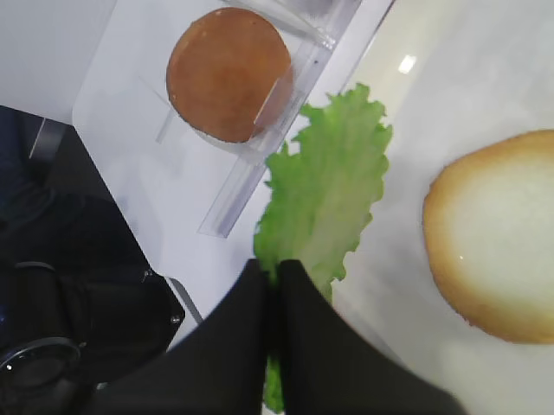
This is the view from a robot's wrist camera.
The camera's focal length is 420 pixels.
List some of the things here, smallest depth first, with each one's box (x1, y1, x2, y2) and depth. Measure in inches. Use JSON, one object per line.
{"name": "round bread bun", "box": [423, 131, 554, 343], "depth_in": 8.1}
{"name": "round bread bun", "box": [166, 7, 292, 143], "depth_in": 11.8}
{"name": "clear plastic tray", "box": [156, 0, 361, 238], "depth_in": 13.4}

